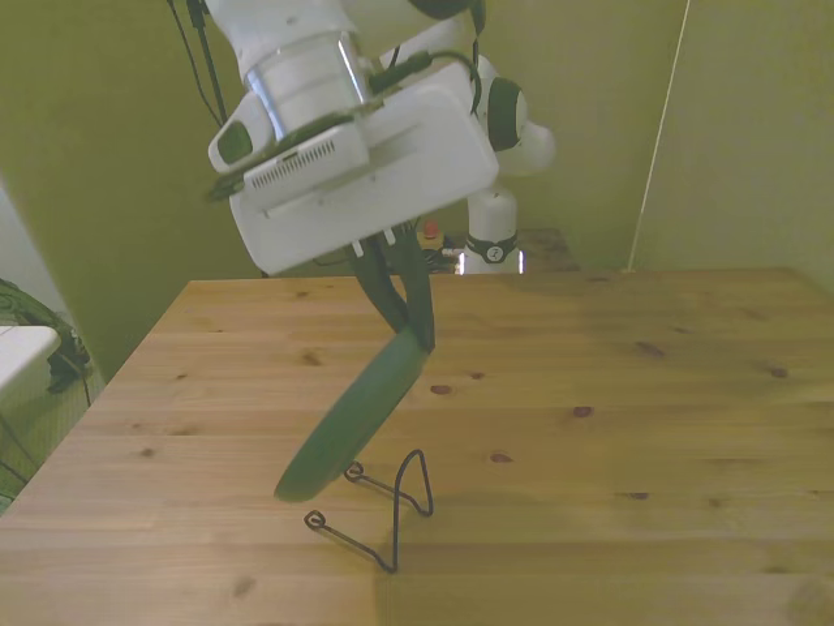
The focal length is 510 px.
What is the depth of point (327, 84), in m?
0.32
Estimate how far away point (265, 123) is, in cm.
33.1
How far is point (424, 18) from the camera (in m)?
0.38
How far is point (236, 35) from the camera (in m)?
0.32
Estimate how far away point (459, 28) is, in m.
0.51
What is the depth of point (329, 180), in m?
0.36
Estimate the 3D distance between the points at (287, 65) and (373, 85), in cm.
5.6
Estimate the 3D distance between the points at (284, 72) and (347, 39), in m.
0.05
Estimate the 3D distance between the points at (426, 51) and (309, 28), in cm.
28.5
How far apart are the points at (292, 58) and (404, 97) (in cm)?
7.2
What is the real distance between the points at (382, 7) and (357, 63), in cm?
7.1
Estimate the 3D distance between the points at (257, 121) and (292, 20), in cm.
6.5
